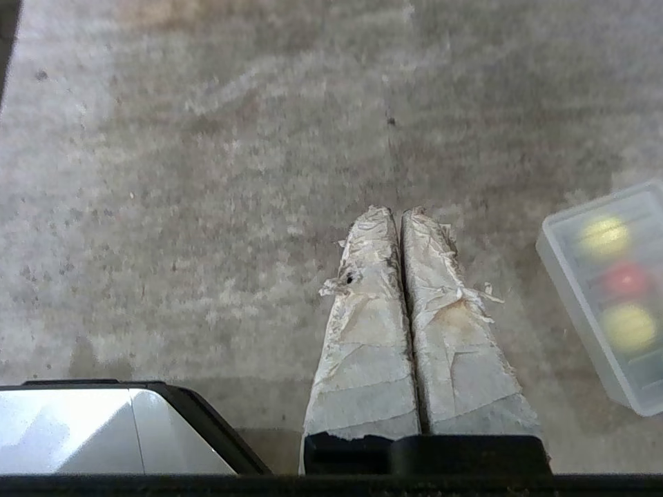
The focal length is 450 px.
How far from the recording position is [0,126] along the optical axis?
2.782 ft

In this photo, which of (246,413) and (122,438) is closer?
(122,438)

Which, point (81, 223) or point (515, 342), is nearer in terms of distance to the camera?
point (515, 342)

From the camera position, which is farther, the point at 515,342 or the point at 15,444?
the point at 515,342

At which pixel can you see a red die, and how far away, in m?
[626, 279], 0.565 m

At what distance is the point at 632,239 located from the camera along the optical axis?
57.6 centimetres

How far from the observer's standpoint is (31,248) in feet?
2.505

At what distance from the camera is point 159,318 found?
697 mm

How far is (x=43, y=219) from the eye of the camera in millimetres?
778

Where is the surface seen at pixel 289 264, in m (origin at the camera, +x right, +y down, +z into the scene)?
(-0.064, 0.024, 0.693)

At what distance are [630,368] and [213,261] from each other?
60.3cm

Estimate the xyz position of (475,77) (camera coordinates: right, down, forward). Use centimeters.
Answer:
(24.6, -29.2, 74.4)

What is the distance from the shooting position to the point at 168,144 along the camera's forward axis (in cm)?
78.7

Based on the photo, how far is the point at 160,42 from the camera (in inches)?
33.78

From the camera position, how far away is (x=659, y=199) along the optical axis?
0.579 metres

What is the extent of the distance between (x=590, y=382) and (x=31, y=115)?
1.034 metres

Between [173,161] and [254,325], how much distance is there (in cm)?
32.2

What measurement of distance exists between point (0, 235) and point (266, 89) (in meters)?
0.513

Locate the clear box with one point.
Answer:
(654, 297)
